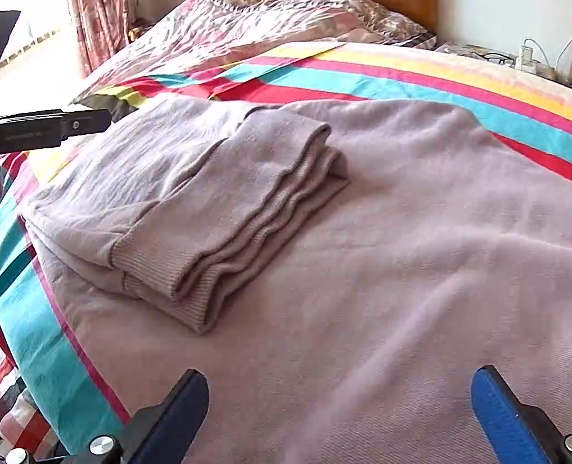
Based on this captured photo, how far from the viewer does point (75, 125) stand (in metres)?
0.203

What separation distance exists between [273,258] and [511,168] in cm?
16.5

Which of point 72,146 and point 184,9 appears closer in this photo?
point 72,146

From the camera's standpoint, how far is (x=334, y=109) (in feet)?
0.870

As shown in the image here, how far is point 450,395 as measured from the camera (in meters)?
0.104

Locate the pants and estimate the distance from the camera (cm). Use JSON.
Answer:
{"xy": [453, 274], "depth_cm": 14.4}

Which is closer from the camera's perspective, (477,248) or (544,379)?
(544,379)

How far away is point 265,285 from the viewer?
164 mm

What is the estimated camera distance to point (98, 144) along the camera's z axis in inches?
12.15

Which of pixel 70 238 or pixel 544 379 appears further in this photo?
pixel 70 238

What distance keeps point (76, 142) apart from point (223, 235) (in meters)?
0.353

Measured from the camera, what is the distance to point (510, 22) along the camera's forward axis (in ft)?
3.335

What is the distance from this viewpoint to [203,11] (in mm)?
1467

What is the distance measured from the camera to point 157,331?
158mm

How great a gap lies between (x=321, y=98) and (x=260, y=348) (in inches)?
10.84

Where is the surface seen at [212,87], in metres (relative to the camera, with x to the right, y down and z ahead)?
(-0.102, -0.193, 0.429)

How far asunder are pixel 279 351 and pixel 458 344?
7.3cm

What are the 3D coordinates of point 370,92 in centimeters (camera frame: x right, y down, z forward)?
(8.2, -14.6, 33.2)
